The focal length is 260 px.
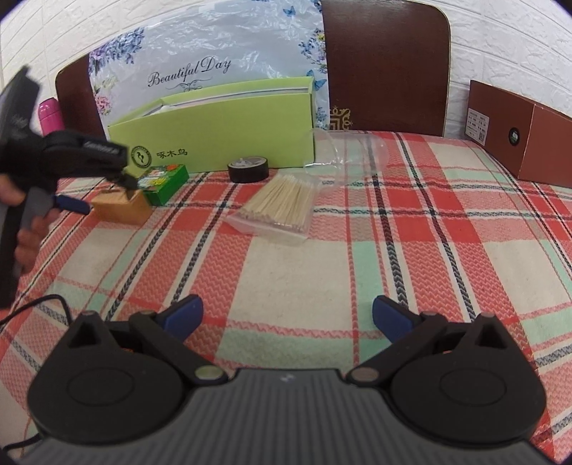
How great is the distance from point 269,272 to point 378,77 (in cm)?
36.0

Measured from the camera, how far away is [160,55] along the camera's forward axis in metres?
0.363

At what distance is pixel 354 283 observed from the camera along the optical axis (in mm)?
176

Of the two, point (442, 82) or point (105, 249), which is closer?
point (105, 249)

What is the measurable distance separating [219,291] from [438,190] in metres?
0.241

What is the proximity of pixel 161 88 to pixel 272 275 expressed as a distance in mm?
431

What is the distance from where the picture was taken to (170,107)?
16.12 inches

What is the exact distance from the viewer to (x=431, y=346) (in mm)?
70

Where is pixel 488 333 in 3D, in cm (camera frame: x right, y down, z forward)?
(7.1, 3.6, 6.9)

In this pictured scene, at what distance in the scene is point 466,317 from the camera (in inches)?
5.53

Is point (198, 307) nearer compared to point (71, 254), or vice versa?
point (198, 307)

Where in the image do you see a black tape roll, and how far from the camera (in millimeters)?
(248, 168), 280 millimeters

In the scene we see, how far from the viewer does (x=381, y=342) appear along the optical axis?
0.138 meters

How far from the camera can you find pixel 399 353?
0.064 metres

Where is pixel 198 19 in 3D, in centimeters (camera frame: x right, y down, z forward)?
(-14.8, -35.7, 32.2)

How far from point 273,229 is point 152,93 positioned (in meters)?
0.403

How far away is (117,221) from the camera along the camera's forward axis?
258 mm

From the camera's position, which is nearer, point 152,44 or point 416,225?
point 416,225
